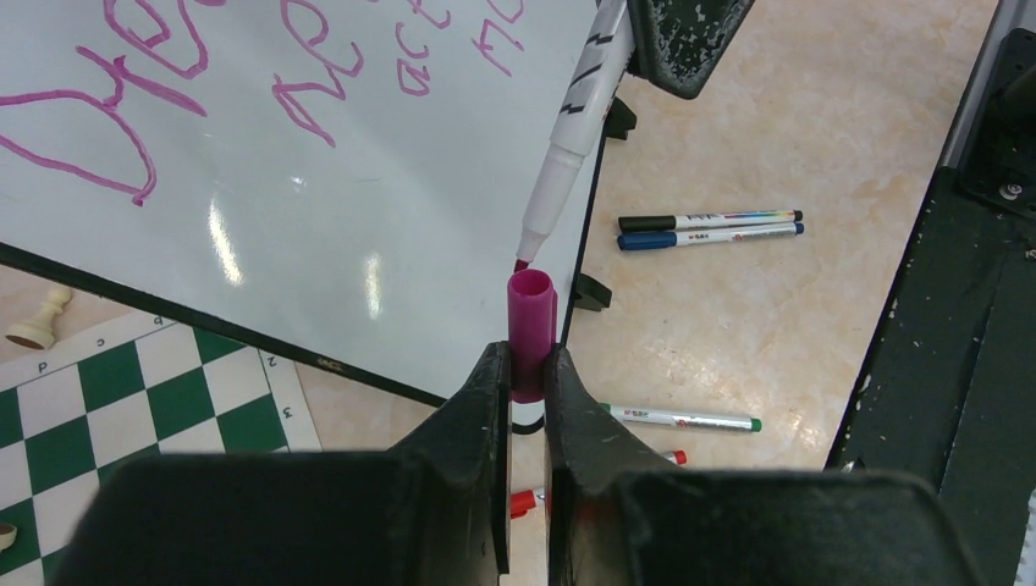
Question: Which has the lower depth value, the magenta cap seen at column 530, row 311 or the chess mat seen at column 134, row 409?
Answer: the magenta cap

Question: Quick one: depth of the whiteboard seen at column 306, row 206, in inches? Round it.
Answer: roughly 9 in

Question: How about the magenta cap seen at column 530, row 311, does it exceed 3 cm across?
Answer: nope

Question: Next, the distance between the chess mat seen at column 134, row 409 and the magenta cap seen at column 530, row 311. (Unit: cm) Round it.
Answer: roughly 34 cm

